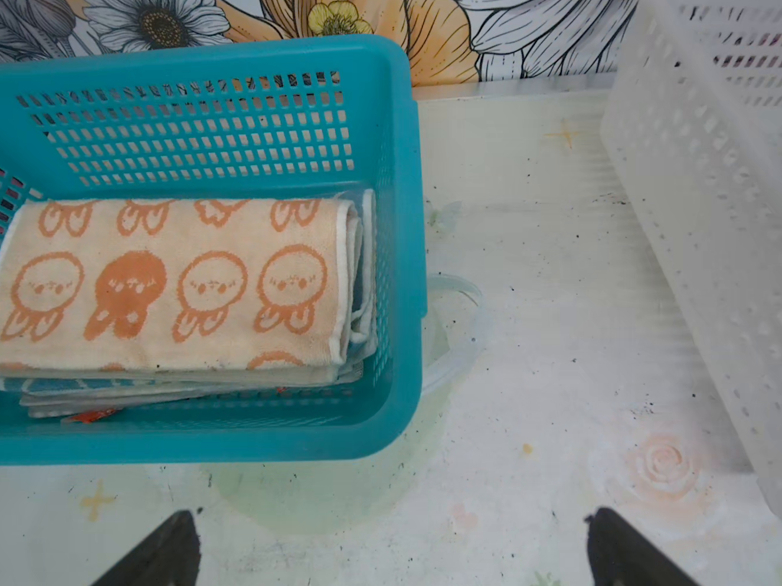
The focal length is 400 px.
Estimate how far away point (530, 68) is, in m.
0.41
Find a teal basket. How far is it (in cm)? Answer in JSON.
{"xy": [150, 60], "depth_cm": 28.6}
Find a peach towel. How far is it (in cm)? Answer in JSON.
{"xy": [210, 238], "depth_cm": 28.9}
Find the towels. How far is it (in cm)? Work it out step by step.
Location: (162, 310)
Endpoints: (155, 378), (160, 200)
Size in pixels = √((160 − 155)² + (378 − 200)²) = 178 px
True size ≈ 12.5 cm
Distance from the camera = focal length × true size ÷ size in pixels = 400 × 12.5 ÷ 178 = 28.1 cm
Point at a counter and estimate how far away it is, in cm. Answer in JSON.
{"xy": [517, 347], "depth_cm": 29.5}
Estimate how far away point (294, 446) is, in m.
0.18
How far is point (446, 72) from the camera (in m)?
0.42
